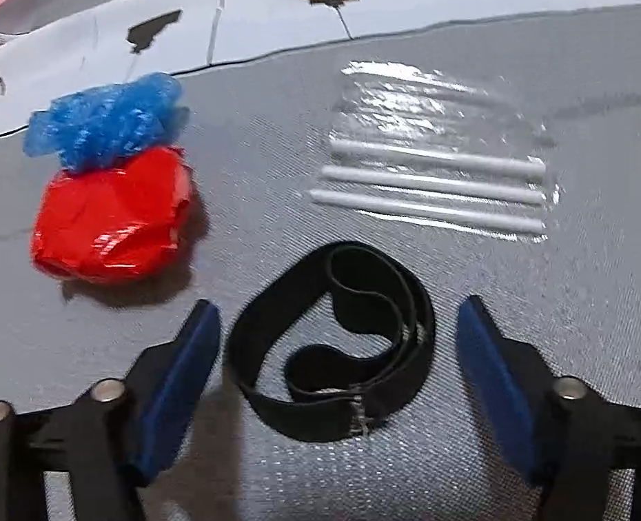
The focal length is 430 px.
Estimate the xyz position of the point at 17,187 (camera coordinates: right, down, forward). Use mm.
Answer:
(-192, -39, 215)

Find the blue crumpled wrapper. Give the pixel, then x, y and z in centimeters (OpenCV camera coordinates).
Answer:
(104,123), at (-9.6, -5.7, 16.1)

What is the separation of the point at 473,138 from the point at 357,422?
0.418 feet

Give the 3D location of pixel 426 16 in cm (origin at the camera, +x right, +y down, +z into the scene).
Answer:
(7.2, -16.3, 24.6)

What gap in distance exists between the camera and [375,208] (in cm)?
15.8

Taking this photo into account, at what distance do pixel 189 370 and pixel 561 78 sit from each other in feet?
0.722

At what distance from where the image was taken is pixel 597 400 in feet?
0.228

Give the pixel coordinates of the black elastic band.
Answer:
(331, 343)

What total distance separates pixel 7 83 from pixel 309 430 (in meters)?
0.458

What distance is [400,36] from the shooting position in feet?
0.769

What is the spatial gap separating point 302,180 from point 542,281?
0.101 meters

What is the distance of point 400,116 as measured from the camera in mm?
186

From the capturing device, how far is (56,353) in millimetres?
143

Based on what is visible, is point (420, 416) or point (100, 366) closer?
point (420, 416)

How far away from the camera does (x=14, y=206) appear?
8.05 inches

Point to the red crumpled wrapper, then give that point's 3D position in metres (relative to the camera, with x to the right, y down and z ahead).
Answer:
(111, 226), at (-0.077, -0.010, 0.142)

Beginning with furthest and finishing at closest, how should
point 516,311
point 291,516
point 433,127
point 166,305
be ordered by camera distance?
point 433,127
point 166,305
point 516,311
point 291,516

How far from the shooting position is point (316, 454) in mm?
112

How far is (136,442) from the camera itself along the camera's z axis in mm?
70

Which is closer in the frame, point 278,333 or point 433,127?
point 278,333
